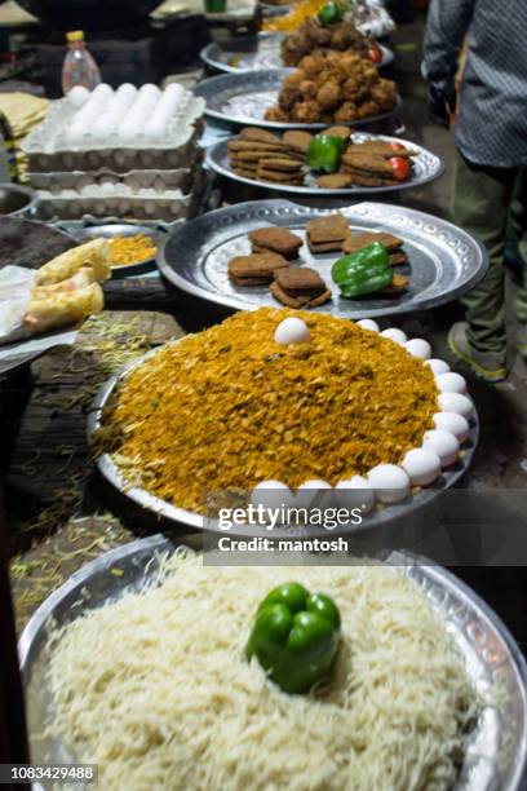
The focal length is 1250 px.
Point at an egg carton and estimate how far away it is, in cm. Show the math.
Location: (111, 147)
Edges: (22, 150), (198, 137)
Size in the image = √((198 - 22)² + (150 - 137)²) = 176 px
True size ≈ 29.2 cm
Distance = focal length · true size / size in the image = 1250 · 29.2 / 176 = 207.4 cm
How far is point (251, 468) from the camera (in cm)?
132.4
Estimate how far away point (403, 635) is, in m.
1.141
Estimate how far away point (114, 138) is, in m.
2.045
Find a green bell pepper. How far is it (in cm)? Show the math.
Location: (295, 636)
Edges: (293, 692), (297, 583)
Size in the image = √((297 - 293)² + (692 - 583)²) = 109 px
True size ≈ 9.5 cm
Distance = focal length · true size / size in the image = 1250 · 9.5 / 109 = 108.9 cm
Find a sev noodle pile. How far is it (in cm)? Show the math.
Location: (242, 723)
Edges: (52, 680), (478, 696)
Size in the image = √((478 - 52)² + (696 - 680)²) = 426 px
True size ≈ 37.4 cm
Distance = focal length · true size / size in the image = 1250 · 37.4 / 426 = 109.7 cm
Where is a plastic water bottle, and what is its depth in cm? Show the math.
Location: (79, 65)
Edges: (74, 30), (83, 87)
Size in the image = √((83 - 74)² + (87 - 30)²) = 58 px
True size ≈ 12.1 cm
Distance = focal length · true size / size in the image = 1250 · 12.1 / 58 = 260.8 cm
